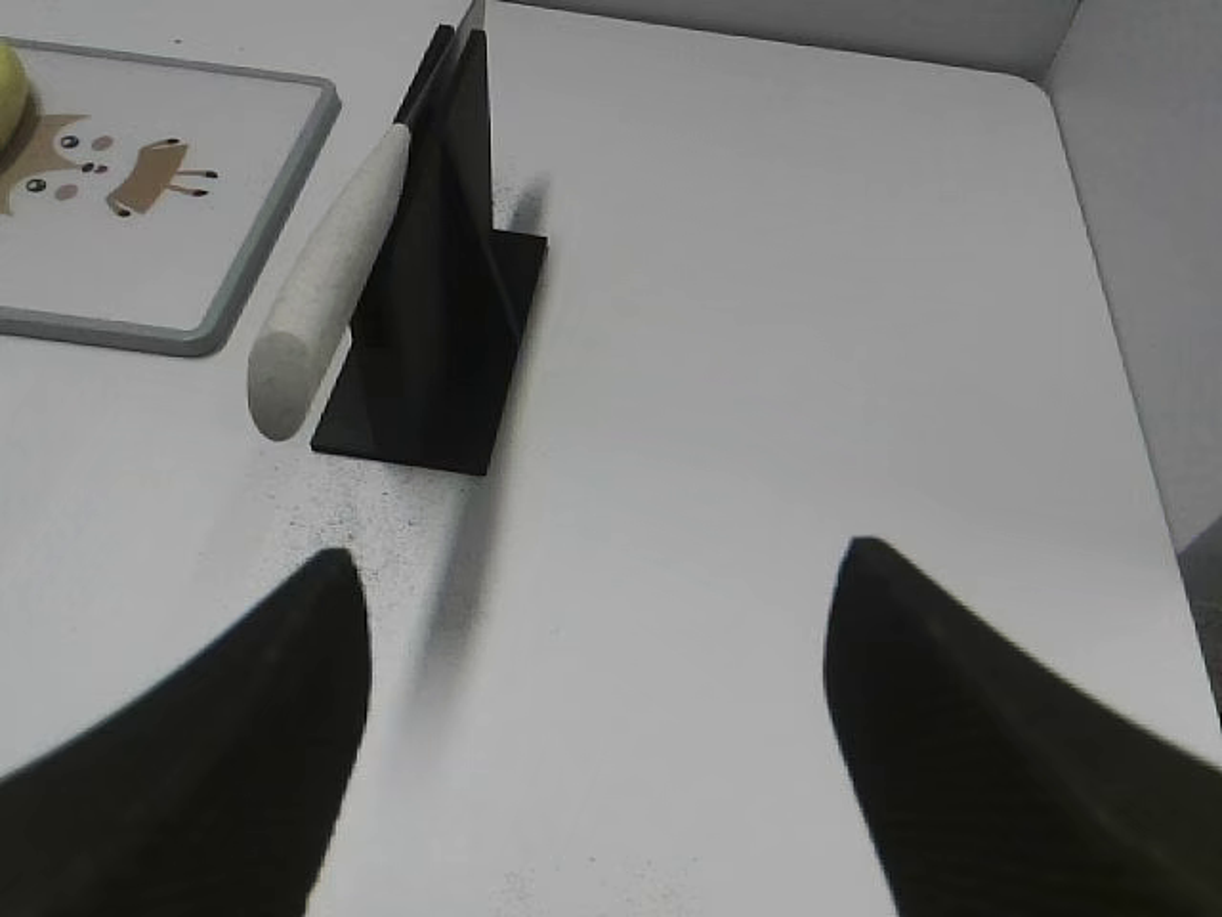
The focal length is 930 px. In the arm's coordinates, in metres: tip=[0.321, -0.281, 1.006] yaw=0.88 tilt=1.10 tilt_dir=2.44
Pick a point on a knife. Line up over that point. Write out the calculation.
Knife: pixel (316, 300)
Going straight down, the gripper lands: below the picture
Error right in the picture ≈ -0.077 m
Error up in the picture ≈ 0.139 m
Picture right, in the arm's axes = (cos(yaw), sin(yaw)) = (cos(0.88), sin(0.88)) = (0.637, 0.771)
Picture up, in the arm's axes = (-sin(yaw), cos(yaw)) = (-0.771, 0.637)
Move = error right · picture right + error up · picture up = -0.077 · (0.637, 0.771) + 0.139 · (-0.771, 0.637) = (-0.156, 0.029) m
New position = tip + move = (0.321, -0.281) + (-0.156, 0.029) = (0.165, -0.252) m
Distance to move = √((-0.156)² + 0.029²) = 0.159 m
Already lined up (within 0.02 m)? 0.159 ≥ 0.02, so no
